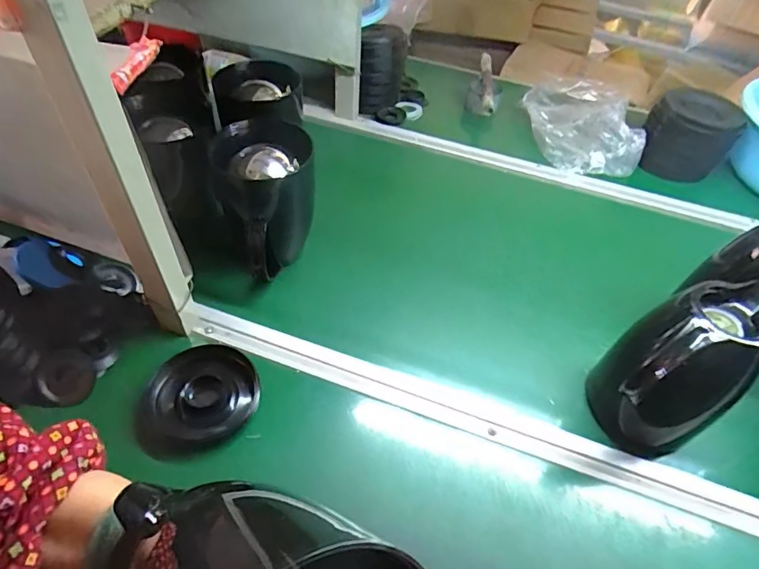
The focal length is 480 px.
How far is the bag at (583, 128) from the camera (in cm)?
97.4
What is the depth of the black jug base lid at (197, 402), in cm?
54.1
